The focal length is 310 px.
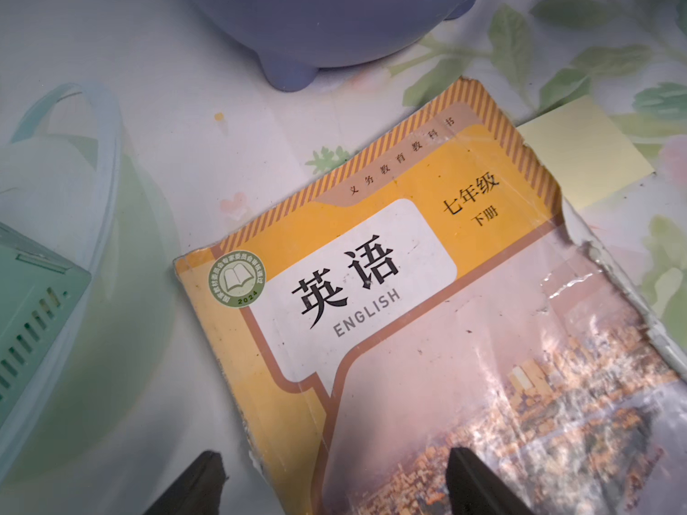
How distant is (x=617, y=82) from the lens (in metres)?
0.189

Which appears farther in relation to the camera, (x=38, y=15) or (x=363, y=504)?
(x=38, y=15)

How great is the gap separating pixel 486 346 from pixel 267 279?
0.108 meters

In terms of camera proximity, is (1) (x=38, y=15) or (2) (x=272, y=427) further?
(1) (x=38, y=15)

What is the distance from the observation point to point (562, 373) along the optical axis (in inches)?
5.29

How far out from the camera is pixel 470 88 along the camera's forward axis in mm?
173

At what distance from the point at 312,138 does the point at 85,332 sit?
0.163 metres

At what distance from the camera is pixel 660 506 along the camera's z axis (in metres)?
0.123

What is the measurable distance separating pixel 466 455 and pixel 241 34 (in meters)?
0.196

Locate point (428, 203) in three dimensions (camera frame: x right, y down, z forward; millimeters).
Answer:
(43, -25, 158)

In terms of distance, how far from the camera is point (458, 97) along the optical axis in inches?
6.82

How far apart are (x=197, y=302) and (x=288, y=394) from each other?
64mm

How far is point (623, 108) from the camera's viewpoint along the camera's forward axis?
0.604ft

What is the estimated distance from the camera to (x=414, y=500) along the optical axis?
0.130 metres

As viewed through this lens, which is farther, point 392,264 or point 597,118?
point 597,118

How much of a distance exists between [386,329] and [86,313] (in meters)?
0.166

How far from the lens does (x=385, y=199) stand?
0.161 meters

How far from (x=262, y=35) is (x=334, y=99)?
5.4cm

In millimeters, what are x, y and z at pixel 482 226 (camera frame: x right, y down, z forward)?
(68, -14, 152)

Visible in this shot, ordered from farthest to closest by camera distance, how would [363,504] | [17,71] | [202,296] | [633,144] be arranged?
[17,71] → [633,144] → [202,296] → [363,504]

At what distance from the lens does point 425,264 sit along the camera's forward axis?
5.88 inches

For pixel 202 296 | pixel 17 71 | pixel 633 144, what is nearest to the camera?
pixel 202 296

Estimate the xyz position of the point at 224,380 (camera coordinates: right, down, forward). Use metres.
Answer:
(-0.061, 0.059, 0.153)
